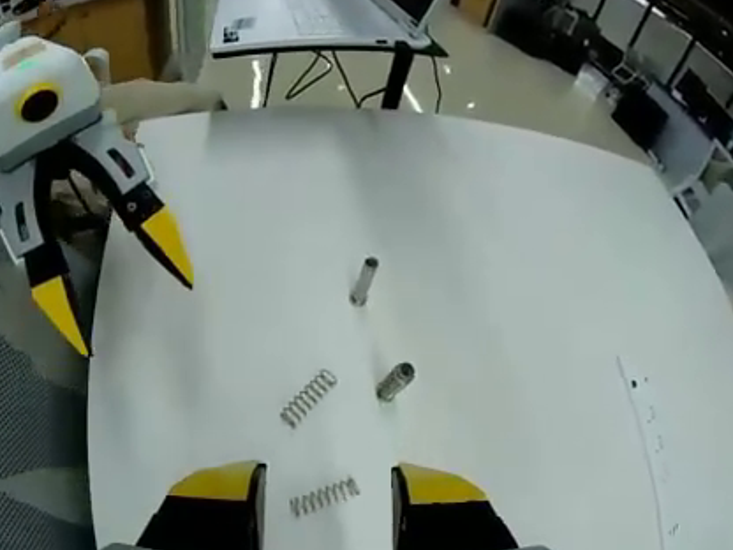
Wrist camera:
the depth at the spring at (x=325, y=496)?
241 mm.
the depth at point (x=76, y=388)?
243 mm.
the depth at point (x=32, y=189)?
147 mm.
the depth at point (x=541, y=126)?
2494 mm.
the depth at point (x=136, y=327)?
279 mm.
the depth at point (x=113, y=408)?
235 mm.
